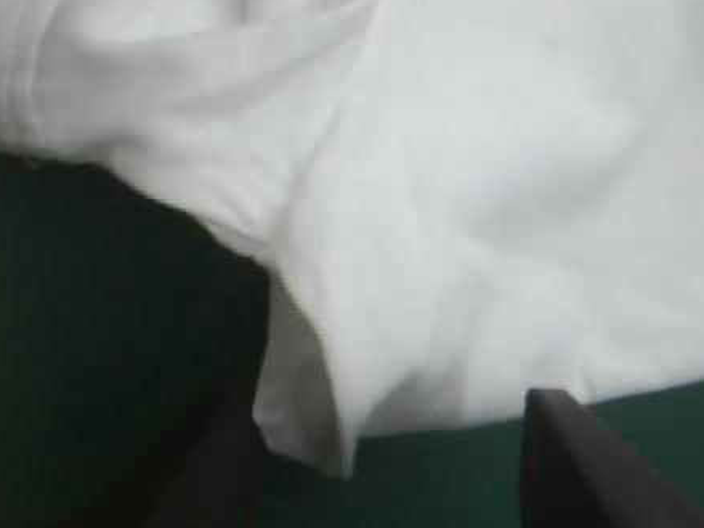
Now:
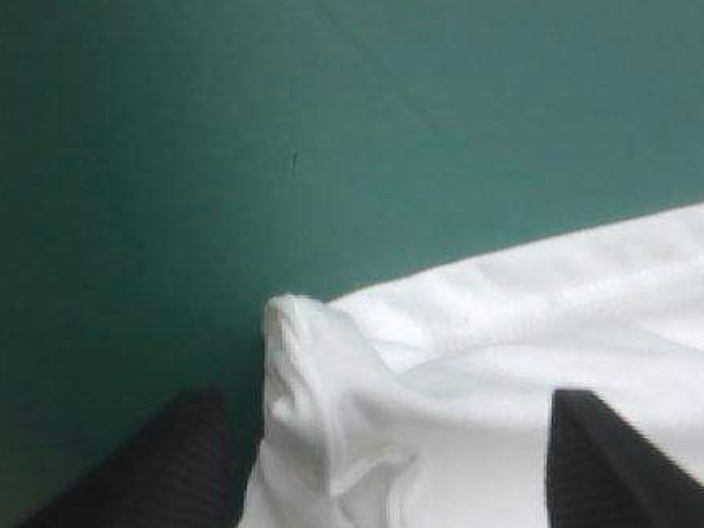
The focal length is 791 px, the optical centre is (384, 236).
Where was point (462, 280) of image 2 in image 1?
out of view
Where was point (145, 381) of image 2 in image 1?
out of view
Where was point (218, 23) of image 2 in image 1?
out of view
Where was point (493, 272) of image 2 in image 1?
out of view
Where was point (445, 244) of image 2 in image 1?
out of view
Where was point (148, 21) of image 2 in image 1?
out of view
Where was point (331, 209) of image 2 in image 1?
out of view
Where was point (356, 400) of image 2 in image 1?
out of view
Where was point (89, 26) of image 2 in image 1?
out of view
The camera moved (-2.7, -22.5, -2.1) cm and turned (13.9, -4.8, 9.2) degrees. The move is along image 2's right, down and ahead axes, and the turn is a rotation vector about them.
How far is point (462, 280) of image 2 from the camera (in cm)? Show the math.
Match in image 1: out of view, so can't triangulate
Depth by eye ≈ 21.1 cm
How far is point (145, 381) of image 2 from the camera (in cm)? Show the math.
Match in image 1: out of view, so can't triangulate
Depth by eye ≈ 19.7 cm
